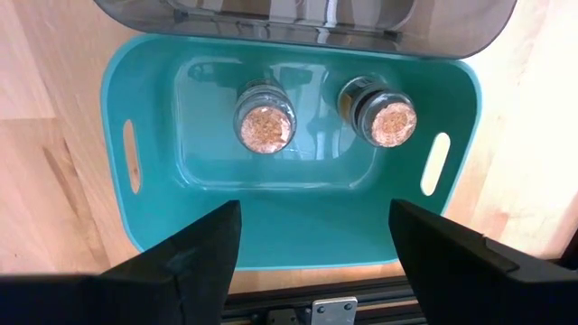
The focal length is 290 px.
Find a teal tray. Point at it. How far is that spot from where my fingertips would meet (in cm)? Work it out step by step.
Where the fingertips would meet: pixel (317, 212), depth: about 10.9 cm
Teal tray: pixel (297, 225), depth: about 23.7 cm
Ahead = object depth - fingertip depth = 23.7 - 10.9 = 12.8 cm
Right of the fingertips: about -0.4 cm
Down from the fingertips: about 3.2 cm
Distance = sqrt(ahead^2 + right^2 + down^2) = sqrt(12.8^2 + (-0.4)^2 + 3.2^2) = 13.2 cm
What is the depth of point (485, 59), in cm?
24.3
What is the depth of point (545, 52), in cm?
24.7
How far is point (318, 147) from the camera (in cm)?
25.2
